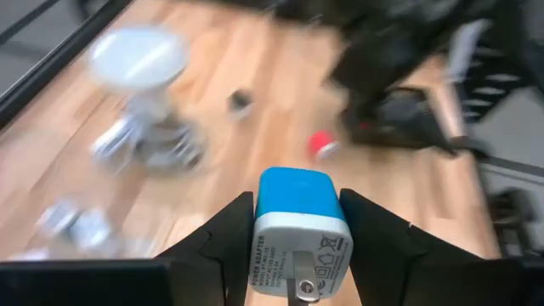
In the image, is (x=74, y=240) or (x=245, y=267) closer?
(x=245, y=267)

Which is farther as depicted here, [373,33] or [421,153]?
[421,153]

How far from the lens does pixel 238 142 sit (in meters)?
0.450

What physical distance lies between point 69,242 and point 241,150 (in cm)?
25.2

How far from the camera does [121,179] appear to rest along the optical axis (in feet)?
1.262

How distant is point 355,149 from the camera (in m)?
0.470

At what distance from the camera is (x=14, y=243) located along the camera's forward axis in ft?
1.055

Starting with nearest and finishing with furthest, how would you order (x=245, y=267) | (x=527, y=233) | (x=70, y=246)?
(x=245, y=267)
(x=70, y=246)
(x=527, y=233)

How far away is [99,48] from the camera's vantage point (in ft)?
0.885

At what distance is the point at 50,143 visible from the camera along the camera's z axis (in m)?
0.404

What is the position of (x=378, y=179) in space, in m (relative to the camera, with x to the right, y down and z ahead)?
(0.167, 0.038, 0.439)

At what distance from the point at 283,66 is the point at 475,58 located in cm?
51.1

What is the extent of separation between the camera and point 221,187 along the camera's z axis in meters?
0.399

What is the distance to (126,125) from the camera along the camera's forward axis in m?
0.383

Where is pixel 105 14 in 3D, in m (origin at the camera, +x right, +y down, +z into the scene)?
(-0.363, -0.304, 0.588)

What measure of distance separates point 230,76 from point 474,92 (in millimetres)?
670

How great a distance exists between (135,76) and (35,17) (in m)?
2.704

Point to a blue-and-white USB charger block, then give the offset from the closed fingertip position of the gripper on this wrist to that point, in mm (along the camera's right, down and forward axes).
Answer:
(294, 235), offset (-4, 5, -28)
